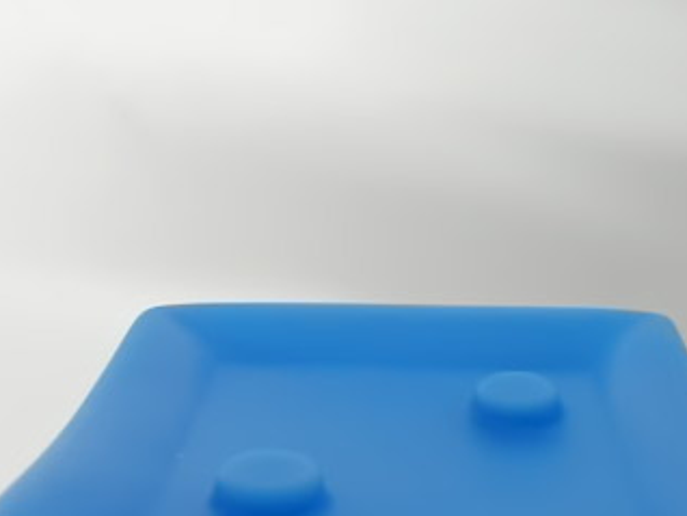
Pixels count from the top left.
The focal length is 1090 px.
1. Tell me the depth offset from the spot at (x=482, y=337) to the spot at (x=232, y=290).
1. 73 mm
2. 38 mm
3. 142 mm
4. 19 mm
3. 142 mm
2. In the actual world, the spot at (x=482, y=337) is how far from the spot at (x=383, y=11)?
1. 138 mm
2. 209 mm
1. 138 mm
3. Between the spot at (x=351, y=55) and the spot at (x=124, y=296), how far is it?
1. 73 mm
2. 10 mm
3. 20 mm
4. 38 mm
1. 73 mm
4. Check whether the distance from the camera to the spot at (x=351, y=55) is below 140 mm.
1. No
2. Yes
1. No
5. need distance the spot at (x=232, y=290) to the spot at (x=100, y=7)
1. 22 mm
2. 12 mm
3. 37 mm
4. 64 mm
4. 64 mm
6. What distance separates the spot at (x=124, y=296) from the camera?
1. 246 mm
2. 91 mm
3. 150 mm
1. 246 mm
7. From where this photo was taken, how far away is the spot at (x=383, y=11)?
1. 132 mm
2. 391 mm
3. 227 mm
3. 227 mm
